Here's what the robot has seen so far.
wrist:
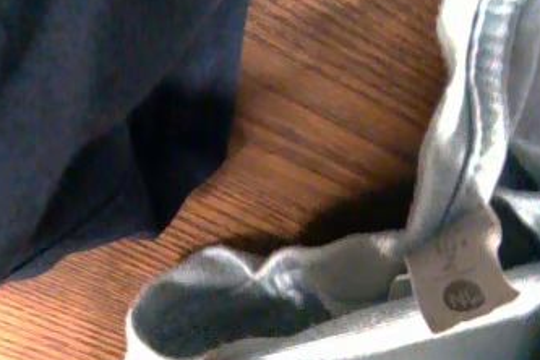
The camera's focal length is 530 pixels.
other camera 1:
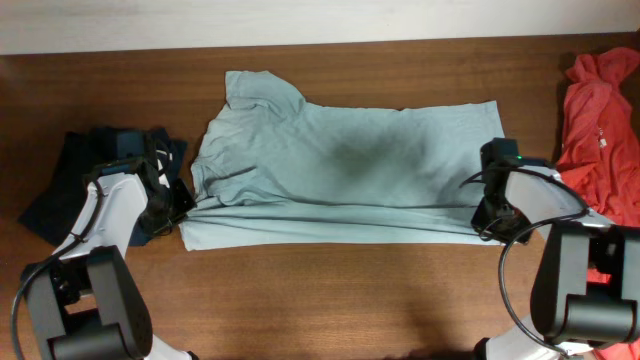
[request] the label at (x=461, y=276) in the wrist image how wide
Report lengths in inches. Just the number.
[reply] 0.8
